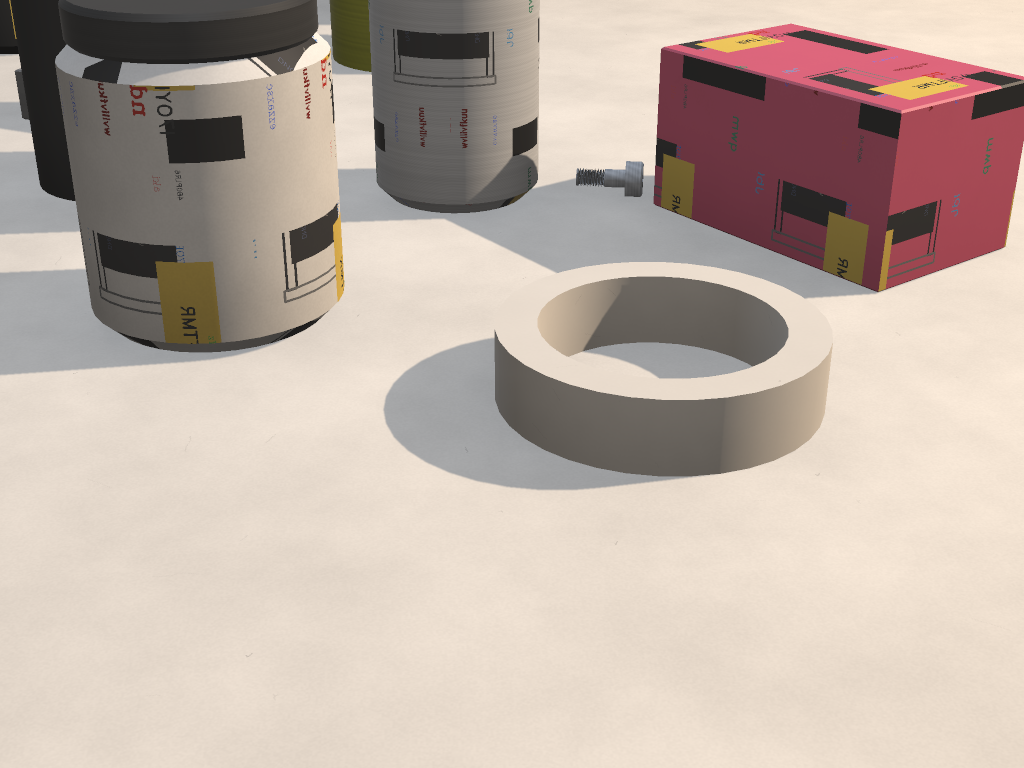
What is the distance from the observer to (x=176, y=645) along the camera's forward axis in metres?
0.31

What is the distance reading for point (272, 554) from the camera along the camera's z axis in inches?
13.62

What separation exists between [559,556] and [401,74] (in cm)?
27.2

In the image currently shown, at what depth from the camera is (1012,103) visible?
0.51m

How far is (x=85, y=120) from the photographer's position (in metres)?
0.42

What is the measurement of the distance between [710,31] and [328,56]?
50.3 cm

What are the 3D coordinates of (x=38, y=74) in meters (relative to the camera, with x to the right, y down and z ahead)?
(-0.198, -0.129, 0.570)

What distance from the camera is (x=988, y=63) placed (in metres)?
0.81

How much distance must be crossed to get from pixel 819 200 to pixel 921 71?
6.5 cm

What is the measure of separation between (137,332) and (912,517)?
9.86 inches

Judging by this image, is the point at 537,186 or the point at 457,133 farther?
the point at 537,186

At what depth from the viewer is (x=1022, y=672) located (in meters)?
0.30

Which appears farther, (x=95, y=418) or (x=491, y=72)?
(x=491, y=72)

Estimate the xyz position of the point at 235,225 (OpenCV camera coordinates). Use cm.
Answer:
(-8.7, -5.0, 43.0)

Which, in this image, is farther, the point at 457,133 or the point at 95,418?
the point at 457,133

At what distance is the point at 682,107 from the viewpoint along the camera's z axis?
55.4 centimetres

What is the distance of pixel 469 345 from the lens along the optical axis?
458mm
